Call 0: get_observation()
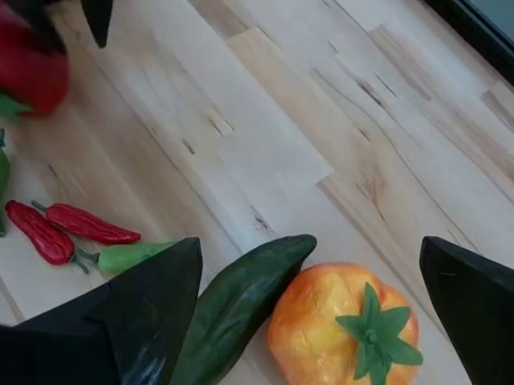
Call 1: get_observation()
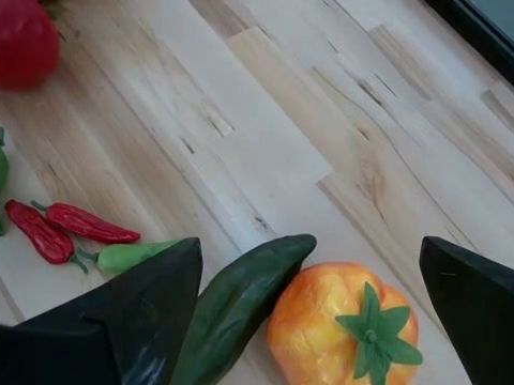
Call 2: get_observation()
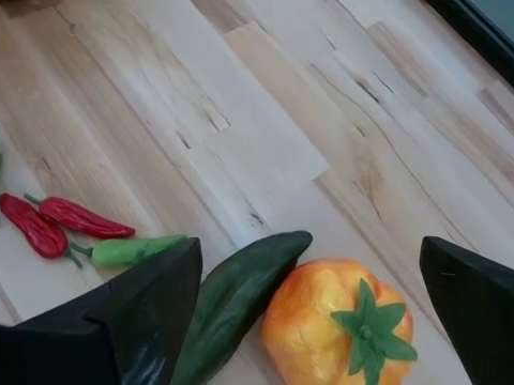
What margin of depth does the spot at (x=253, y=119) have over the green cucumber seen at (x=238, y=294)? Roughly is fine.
0.08 meters

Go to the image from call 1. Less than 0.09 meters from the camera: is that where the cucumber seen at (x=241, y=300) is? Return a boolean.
false

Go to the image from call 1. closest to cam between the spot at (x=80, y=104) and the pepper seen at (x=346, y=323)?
the pepper seen at (x=346, y=323)

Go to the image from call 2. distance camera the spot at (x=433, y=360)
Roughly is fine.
0.23 meters

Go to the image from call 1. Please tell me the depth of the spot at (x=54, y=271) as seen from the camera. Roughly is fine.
0.22 meters

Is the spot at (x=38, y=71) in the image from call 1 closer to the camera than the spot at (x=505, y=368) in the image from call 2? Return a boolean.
false

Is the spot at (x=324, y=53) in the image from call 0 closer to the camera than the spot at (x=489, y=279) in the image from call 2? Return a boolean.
false

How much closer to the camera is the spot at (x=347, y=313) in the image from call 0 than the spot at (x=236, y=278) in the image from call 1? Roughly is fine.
0.04 meters

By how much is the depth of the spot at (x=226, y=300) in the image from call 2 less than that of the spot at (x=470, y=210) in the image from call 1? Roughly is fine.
0.08 meters

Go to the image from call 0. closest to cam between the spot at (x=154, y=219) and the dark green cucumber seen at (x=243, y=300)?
the dark green cucumber seen at (x=243, y=300)

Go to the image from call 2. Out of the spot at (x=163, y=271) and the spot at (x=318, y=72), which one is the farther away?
the spot at (x=318, y=72)

